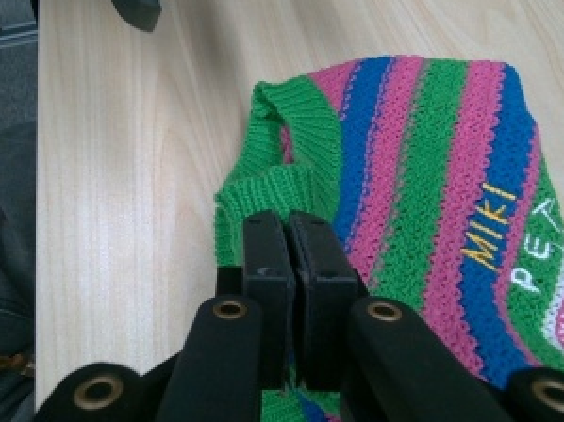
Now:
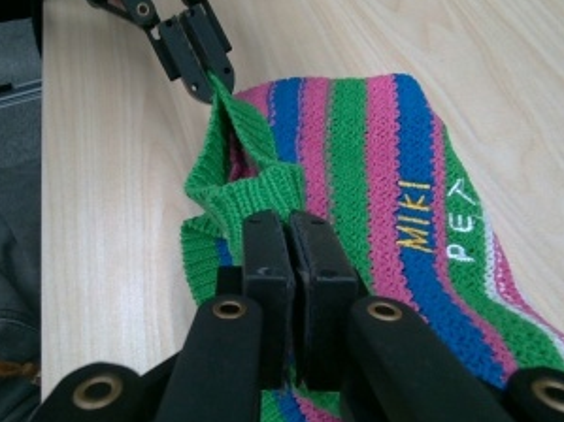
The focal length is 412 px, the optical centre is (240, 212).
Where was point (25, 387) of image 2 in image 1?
[13, 379]
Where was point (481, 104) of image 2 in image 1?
[545, 113]
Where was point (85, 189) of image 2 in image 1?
[87, 180]
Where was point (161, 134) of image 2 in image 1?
[176, 120]
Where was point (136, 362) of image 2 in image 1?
hidden
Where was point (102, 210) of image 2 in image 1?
[107, 207]
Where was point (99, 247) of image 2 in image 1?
[102, 252]
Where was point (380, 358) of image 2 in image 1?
on the gripper
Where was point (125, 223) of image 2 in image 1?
[133, 225]
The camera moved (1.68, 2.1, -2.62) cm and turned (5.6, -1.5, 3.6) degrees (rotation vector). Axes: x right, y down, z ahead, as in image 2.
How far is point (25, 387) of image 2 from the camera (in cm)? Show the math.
In image 1: (13, 379)
Lens distortion: small
With the camera's turn undone = (13, 379) rotated by (-5.6, 1.5, -3.6) degrees = (29, 440)
Disparity in y = 440 - 387 = 53 px
Pixels from centre = 440 - 212 = 228 px
Depth = (focal length * move down - pixels from centre * move ahead) / disparity = (412 * 2.1 - 228 * (-2.62)) / 53 = (865.2 - (-597.36)) / 53 = 1462.56 / 53 = 27.6 cm
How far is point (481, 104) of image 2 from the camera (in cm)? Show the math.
In image 1: (545, 113)
Lens distortion: small
With the camera's turn undone = (545, 113) rotated by (-5.6, 1.5, -3.6) degrees = (550, 134)
Disparity in x = 550 - 481 = 69 px
Pixels from centre = 550 - 240 = 310 px
Depth = (focal length * move right - pixels from centre * move ahead) / disparity = (412 * 1.68 - 310 * (-2.62)) / 69 = (692.16 - (-812.2)) / 69 = 1504.36 / 69 = 21.8 cm
